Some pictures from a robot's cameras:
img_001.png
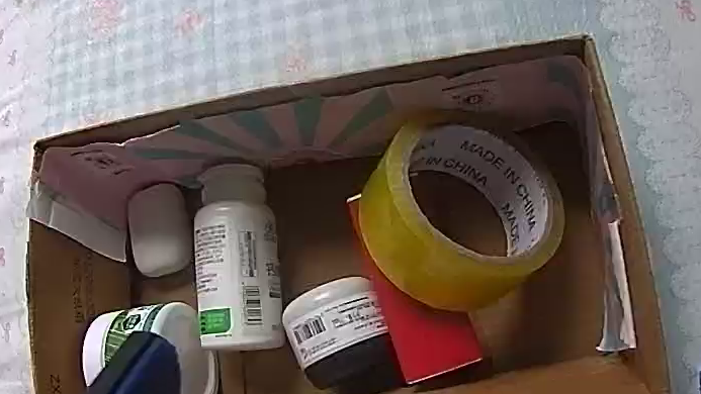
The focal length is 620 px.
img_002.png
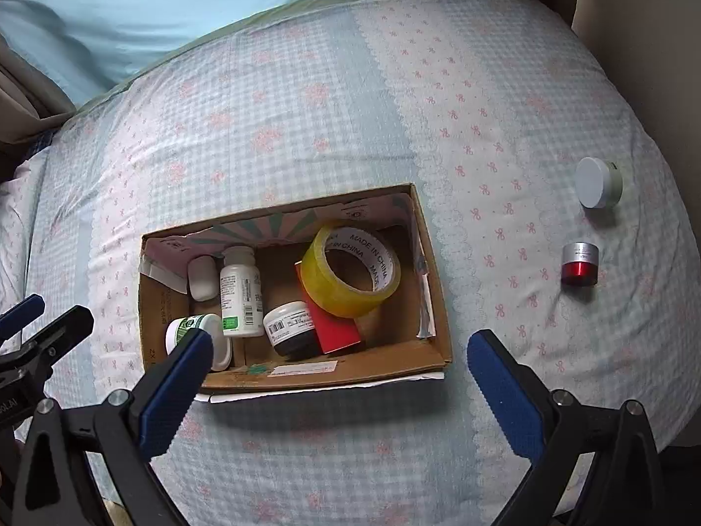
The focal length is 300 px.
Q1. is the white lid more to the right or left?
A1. left

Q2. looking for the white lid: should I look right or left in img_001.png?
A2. left

